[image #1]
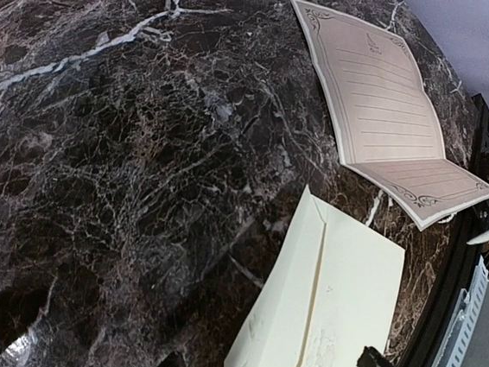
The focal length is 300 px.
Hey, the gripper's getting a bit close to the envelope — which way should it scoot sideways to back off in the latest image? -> Left
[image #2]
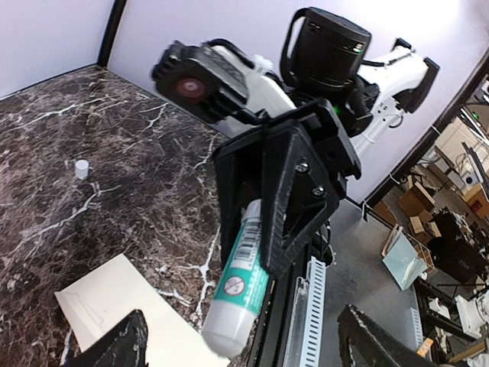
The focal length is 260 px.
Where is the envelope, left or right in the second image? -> Left
